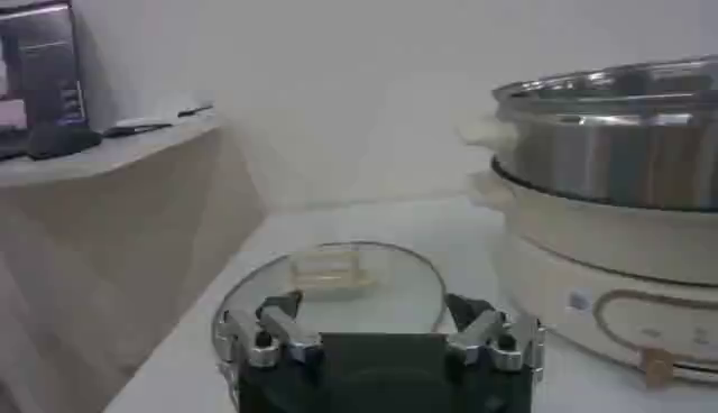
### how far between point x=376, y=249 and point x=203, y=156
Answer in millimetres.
449

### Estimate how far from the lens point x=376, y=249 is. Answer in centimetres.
57.4

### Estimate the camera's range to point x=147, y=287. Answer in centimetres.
92.5

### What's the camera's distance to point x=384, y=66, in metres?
0.680

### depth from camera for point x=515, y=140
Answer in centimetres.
31.7

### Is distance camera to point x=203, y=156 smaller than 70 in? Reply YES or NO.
YES

